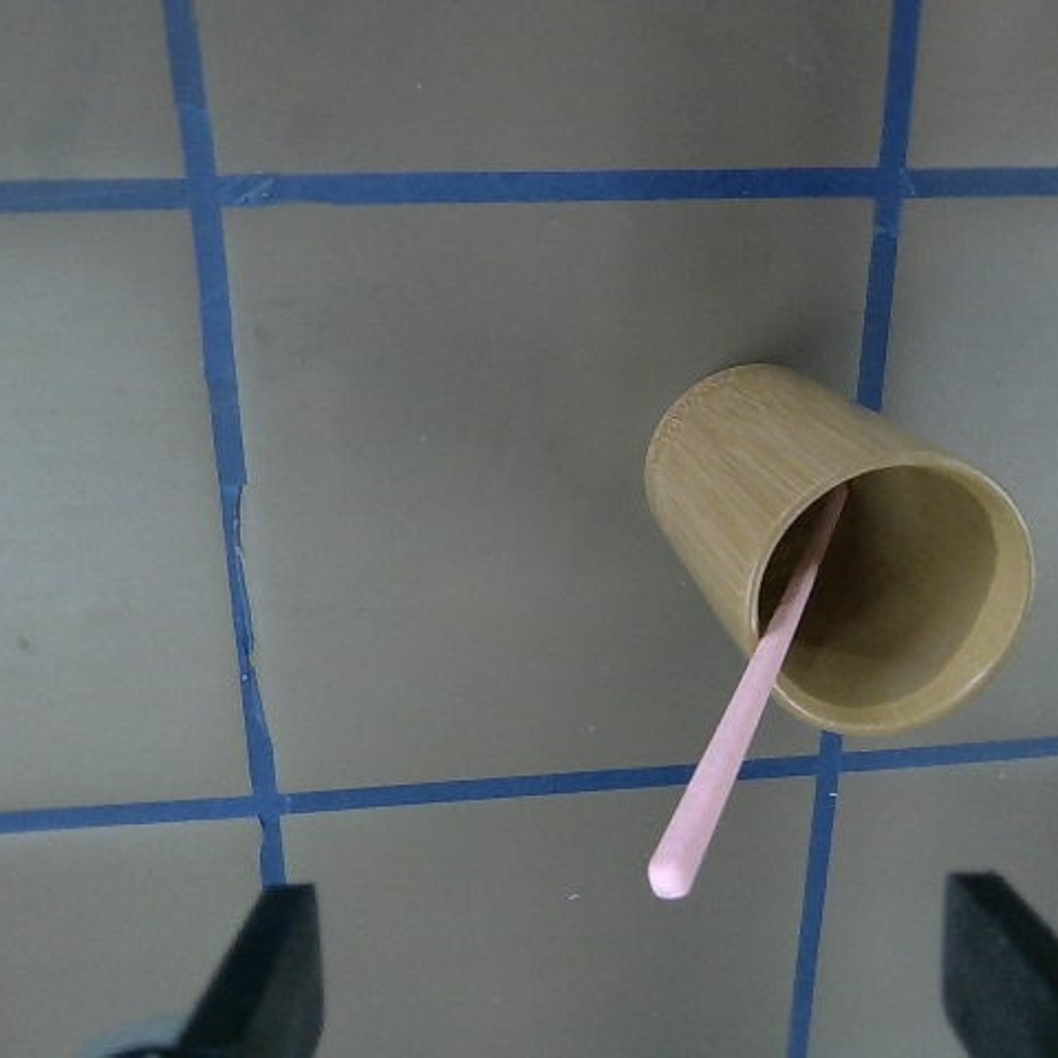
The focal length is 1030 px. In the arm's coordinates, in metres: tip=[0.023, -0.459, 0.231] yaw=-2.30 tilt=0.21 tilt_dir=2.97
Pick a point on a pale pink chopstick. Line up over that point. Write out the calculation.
Pale pink chopstick: pixel (684, 843)
Where the gripper would land: (509, 508)
Gap right in the image ≈ 0.017 m
Gap up in the image ≈ -0.013 m
Image right, in the arm's axes = (cos(yaw), sin(yaw)) = (cos(-2.30), sin(-2.30)) = (-0.666, -0.746)
Image up, in the arm's axes = (-sin(yaw), cos(yaw)) = (0.746, -0.666)
Move = gap right * image right + gap up * image up = 0.017 * (-0.666, -0.746) + (-0.013) * (0.746, -0.666) = (-0.021, -0.004) m
Goal = tip + move = (0.023, -0.459) + (-0.021, -0.004) = (0.002, -0.463) m
Distance to move = sqrt((-0.021)^2 + (-0.004)^2) = 0.021 m
Lined up to begin with (within 0.02 m)? 0.021 >= 0.02, so no
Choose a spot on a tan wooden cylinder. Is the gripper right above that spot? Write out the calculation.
Tan wooden cylinder: pixel (920, 605)
Where the gripper would land: (509, 508)
Gap right in the image ≈ 0.120 m
Gap up in the image ≈ -0.014 m
Image right, in the arm's axes = (cos(yaw), sin(yaw)) = (cos(-2.30), sin(-2.30)) = (-0.666, -0.746)
Image up, in the arm's axes = (-sin(yaw), cos(yaw)) = (0.746, -0.666)
Move = gap right * image right + gap up * image up = 0.120 * (-0.666, -0.746) + (-0.014) * (0.746, -0.666) = (-0.090, -0.080) m
Goal = tip + move = (0.023, -0.459) + (-0.090, -0.080) = (-0.067, -0.539) m
Distance to move = sqrt((-0.090)^2 + (-0.080)^2) = 0.120 m
Lined up (within 0.02 m)? 0.120 >= 0.02, so no
